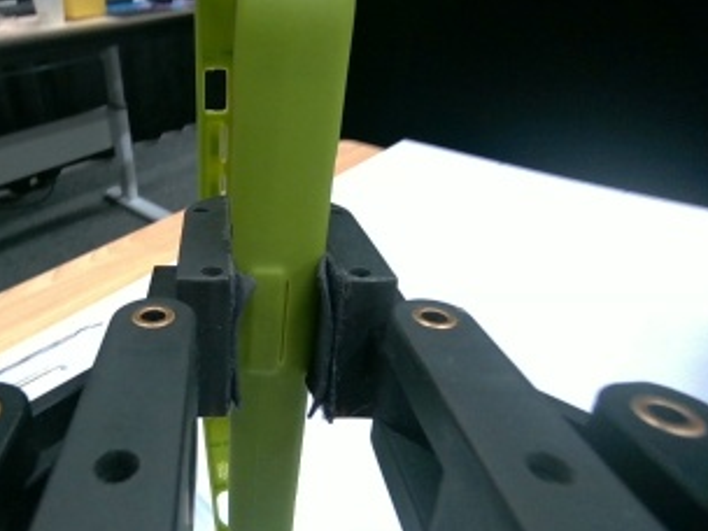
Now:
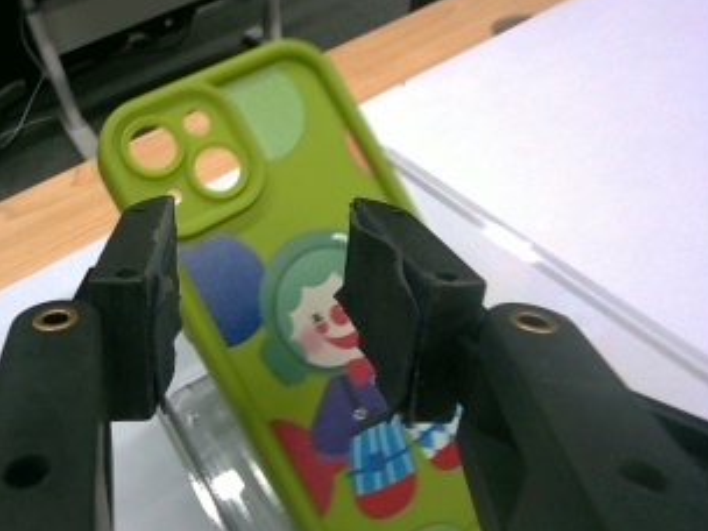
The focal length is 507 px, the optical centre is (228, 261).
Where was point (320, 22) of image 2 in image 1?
[172, 182]
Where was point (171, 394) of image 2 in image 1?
out of view
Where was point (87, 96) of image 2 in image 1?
out of view
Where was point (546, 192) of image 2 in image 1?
hidden
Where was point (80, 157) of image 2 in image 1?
out of view
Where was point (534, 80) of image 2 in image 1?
hidden
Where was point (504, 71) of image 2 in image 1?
hidden
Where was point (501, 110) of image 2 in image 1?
hidden
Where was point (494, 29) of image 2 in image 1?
hidden
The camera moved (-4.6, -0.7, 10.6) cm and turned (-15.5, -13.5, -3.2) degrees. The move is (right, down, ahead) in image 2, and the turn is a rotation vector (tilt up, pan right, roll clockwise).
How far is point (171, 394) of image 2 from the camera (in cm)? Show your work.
Same point in image 1: out of view, so can't triangulate
Depth ≈ 19.1 cm
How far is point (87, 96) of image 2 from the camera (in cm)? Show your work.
Same point in image 1: out of view, so can't triangulate
Depth ≈ 174.5 cm
